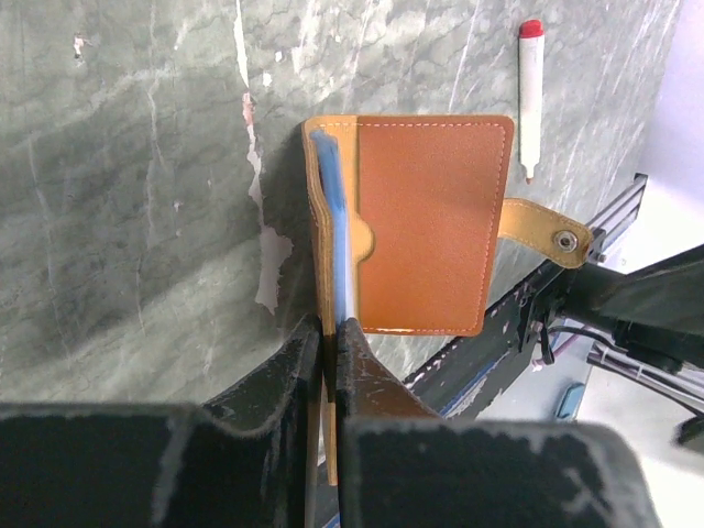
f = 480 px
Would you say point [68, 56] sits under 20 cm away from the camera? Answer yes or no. Yes
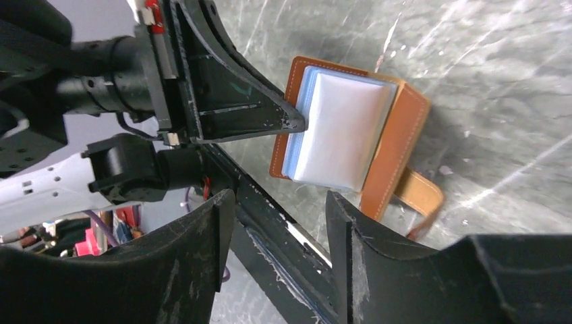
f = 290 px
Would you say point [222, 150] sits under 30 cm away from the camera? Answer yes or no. No
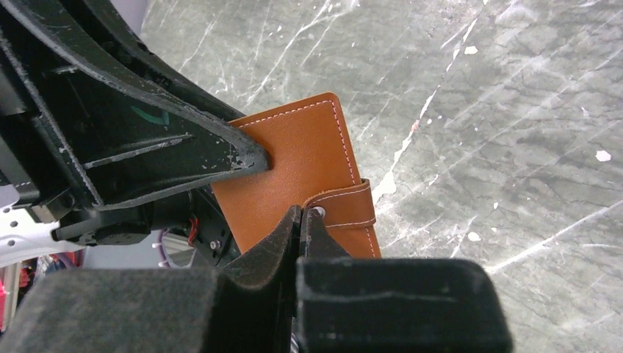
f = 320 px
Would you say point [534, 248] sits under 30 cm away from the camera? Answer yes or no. Yes
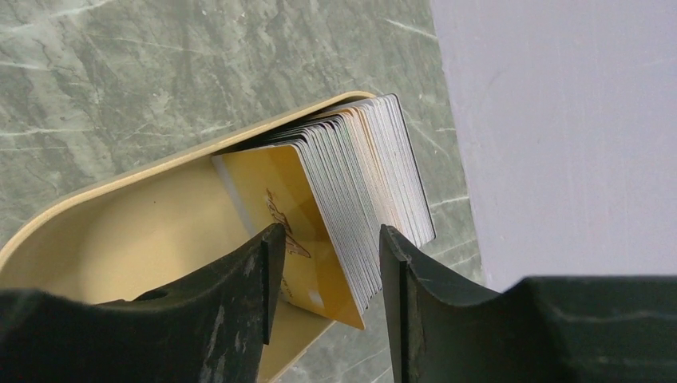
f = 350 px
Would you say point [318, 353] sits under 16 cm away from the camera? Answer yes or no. No
